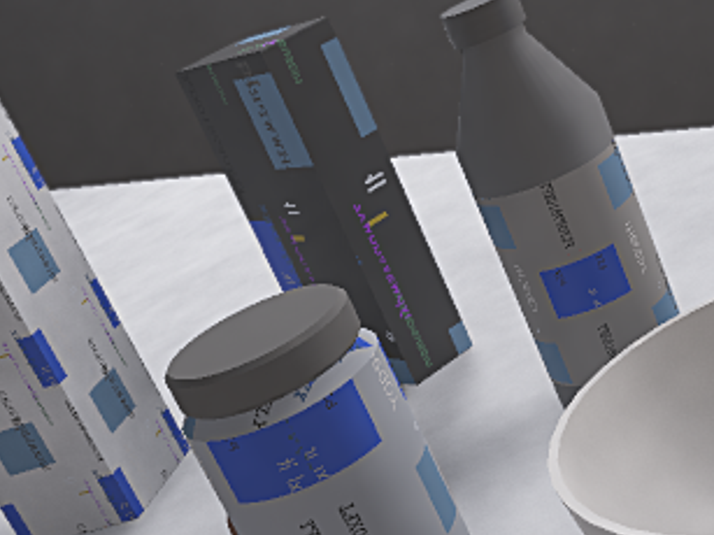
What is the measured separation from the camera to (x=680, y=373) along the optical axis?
0.435 metres

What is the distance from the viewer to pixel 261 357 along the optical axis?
41.0cm

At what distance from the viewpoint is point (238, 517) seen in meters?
0.435

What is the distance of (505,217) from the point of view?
1.700 feet

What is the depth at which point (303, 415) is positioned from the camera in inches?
16.21

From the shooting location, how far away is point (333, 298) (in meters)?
0.433
